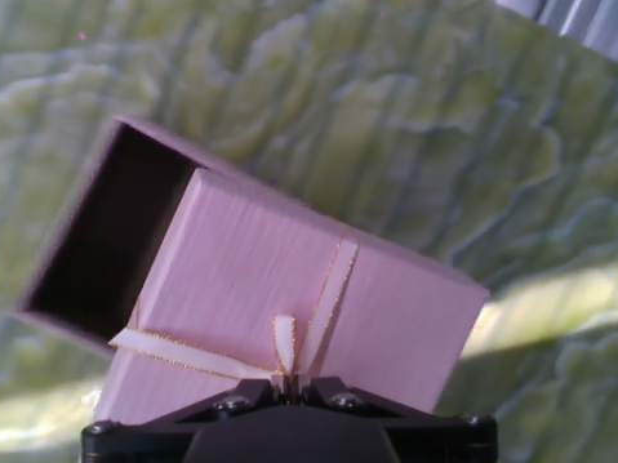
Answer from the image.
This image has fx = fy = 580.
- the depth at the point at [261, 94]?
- Approximately 17.1 inches.
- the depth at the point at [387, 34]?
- Approximately 17.2 inches.
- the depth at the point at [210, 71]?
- Approximately 16.9 inches.
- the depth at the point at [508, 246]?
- Approximately 18.6 inches.
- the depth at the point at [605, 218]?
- Approximately 18.7 inches.
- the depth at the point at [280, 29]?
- Approximately 16.9 inches.
